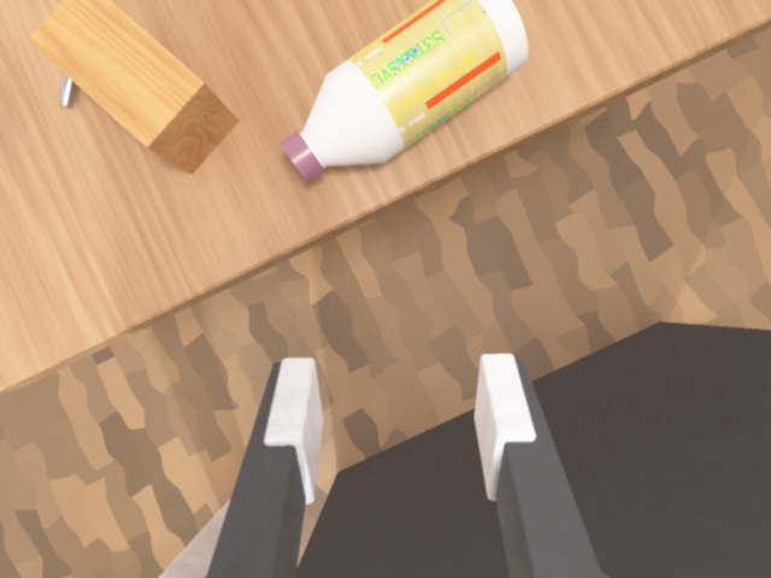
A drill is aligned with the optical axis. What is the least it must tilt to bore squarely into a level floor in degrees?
roughly 3°
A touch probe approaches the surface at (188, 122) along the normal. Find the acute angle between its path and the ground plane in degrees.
roughly 0°
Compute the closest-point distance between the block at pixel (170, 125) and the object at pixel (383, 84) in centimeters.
roughly 4.4 centimeters
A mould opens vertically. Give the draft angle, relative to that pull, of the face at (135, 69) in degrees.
roughly 90°
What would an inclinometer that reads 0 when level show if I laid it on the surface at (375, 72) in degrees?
roughly 10°
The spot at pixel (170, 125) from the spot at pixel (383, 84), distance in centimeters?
roughly 12.4 centimeters
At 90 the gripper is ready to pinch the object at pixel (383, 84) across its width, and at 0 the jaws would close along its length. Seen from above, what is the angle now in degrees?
roughly 33°
